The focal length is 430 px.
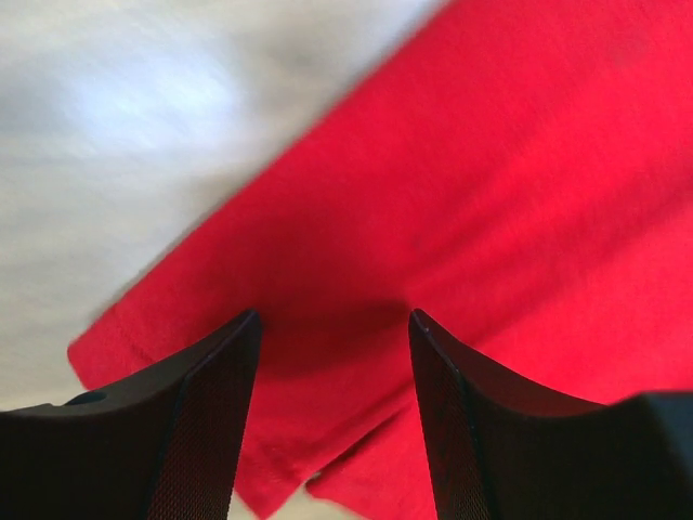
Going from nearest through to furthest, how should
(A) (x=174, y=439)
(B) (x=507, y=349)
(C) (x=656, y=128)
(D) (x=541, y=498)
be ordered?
1. (D) (x=541, y=498)
2. (A) (x=174, y=439)
3. (C) (x=656, y=128)
4. (B) (x=507, y=349)

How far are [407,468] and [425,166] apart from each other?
0.136m

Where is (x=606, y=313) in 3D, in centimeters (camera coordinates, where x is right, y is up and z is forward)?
(10.5, -1.9, 17.2)

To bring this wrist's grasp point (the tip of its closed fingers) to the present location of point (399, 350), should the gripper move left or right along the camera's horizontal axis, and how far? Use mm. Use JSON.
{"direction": "right", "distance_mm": 25}

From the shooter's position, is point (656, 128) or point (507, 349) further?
point (507, 349)

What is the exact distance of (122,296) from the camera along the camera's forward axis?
5.62 inches

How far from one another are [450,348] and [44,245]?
12.8 cm

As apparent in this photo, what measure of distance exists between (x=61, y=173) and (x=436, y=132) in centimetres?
11.5

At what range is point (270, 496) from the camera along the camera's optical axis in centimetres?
18.2

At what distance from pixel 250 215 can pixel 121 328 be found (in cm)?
6.1

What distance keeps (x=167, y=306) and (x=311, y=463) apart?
0.298 ft

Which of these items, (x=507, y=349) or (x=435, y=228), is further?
(x=507, y=349)

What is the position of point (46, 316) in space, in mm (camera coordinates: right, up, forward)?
(-103, -17, 142)

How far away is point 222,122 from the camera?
0.412ft

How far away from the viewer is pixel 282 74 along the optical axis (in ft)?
0.403

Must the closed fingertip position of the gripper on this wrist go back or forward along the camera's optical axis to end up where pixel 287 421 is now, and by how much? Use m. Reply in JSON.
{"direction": "forward", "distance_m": 0.021}

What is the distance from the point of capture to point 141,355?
0.494 feet

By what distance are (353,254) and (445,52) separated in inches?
2.68

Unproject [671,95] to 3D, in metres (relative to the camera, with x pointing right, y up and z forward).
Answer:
(0.107, 0.056, 0.139)

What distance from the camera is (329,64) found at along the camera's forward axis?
124 mm

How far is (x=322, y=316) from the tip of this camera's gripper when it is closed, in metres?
0.006

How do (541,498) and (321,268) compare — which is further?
(321,268)

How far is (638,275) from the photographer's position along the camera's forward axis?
0.166 m

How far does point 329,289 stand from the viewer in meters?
0.149

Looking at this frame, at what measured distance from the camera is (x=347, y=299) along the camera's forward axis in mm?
152

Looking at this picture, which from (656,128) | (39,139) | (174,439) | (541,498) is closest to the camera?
(541,498)

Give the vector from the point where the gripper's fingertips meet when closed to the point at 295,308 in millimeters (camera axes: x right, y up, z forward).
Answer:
(-13, 1, 1)
